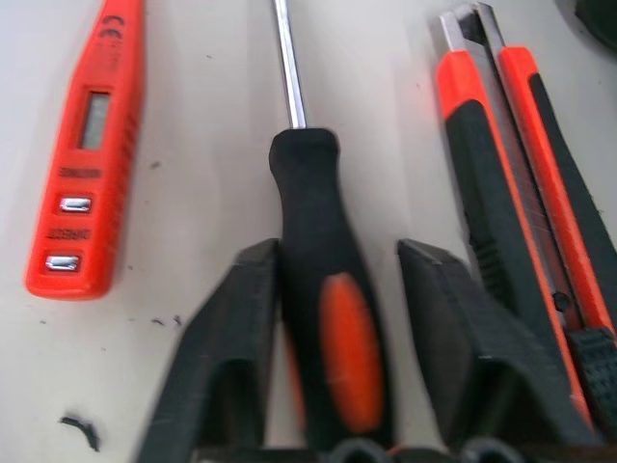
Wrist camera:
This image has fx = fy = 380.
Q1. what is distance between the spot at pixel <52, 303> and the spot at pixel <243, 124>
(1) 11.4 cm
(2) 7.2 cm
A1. (2)

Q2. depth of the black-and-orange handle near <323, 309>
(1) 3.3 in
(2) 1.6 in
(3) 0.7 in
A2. (1)

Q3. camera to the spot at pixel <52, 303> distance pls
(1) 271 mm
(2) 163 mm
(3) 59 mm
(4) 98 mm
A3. (4)

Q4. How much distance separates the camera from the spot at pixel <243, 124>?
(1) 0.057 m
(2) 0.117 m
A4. (2)

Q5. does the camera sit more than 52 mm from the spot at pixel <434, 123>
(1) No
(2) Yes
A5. (2)

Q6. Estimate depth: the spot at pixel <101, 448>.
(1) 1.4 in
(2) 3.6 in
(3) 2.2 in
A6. (2)

